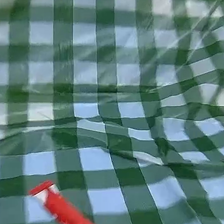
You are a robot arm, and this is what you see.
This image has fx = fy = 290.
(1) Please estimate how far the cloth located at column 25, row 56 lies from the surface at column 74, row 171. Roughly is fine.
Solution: 18cm
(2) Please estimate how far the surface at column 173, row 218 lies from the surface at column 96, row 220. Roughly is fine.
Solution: 7cm
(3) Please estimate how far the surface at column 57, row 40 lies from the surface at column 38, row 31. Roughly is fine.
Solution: 3cm
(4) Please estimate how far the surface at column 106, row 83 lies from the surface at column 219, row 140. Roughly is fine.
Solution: 17cm
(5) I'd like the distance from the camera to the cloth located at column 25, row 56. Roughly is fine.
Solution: 37cm
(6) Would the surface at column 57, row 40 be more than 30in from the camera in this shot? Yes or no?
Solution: no
